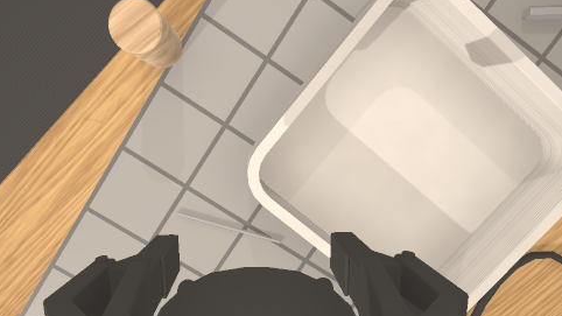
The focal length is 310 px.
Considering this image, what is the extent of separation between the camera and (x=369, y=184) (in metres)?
0.25

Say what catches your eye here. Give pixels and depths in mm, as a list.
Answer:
- tray [428,140]: 248 mm
- cylinder [143,32]: 167 mm

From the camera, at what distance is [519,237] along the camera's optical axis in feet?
0.75

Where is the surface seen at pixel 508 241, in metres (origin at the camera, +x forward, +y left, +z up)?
(0.232, -0.158, -0.059)

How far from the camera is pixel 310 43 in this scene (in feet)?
0.76

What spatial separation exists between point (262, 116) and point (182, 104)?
60 millimetres

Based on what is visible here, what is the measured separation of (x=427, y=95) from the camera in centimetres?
24.3

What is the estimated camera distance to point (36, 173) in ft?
0.72

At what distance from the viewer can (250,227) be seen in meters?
0.24

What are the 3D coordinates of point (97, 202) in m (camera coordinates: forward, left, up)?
(0.228, 0.141, -0.034)

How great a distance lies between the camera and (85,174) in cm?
22.5

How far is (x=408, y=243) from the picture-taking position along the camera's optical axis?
25.7cm
